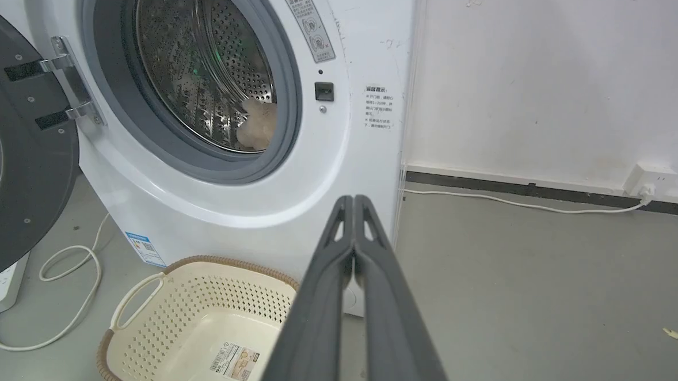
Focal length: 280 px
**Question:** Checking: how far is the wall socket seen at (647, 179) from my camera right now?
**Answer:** About 72.6cm from the camera.

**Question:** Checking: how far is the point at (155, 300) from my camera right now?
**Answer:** About 52.3cm from the camera.

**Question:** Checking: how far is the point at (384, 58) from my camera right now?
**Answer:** About 27.5cm from the camera.

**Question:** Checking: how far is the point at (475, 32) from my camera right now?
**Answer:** About 67.4cm from the camera.

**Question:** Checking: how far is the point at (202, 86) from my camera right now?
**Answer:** About 56.2cm from the camera.

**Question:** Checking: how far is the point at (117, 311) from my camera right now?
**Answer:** About 45.7cm from the camera.

